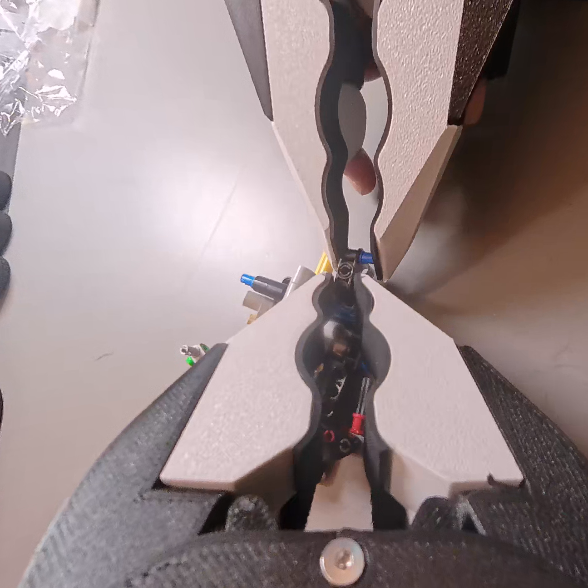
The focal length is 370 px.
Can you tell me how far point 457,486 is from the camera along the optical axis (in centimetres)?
5.8

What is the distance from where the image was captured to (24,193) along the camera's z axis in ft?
1.146

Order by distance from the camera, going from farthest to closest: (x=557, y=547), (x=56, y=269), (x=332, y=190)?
(x=56, y=269)
(x=332, y=190)
(x=557, y=547)

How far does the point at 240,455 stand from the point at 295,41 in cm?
12.6

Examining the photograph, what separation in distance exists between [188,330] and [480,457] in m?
0.190

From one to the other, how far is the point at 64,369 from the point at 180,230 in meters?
0.124

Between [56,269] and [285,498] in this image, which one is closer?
[285,498]

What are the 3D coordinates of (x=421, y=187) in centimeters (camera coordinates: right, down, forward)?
(4.5, -3.7, 12.3)

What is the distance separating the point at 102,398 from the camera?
24.6cm

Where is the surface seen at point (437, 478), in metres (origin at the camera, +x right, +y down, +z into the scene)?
(0.026, 0.033, 0.060)

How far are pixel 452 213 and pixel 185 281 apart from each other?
16.1 cm

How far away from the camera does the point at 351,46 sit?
13.0cm

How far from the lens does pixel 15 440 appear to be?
0.275 m

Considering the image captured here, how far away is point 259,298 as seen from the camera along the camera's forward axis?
16.5cm

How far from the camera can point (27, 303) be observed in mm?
309

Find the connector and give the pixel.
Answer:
[349,269]

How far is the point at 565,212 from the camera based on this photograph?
14.4cm

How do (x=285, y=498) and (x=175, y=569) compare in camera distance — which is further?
(x=285, y=498)
